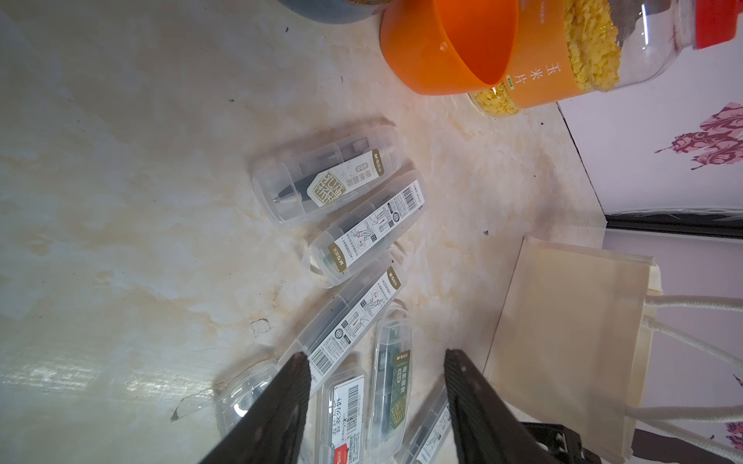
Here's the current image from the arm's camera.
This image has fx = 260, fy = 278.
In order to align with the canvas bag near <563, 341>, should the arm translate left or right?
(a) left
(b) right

b

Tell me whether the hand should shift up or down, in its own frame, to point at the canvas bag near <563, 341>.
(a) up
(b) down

b

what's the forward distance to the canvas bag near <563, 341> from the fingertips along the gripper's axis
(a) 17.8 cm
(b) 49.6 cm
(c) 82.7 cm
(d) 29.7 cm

a

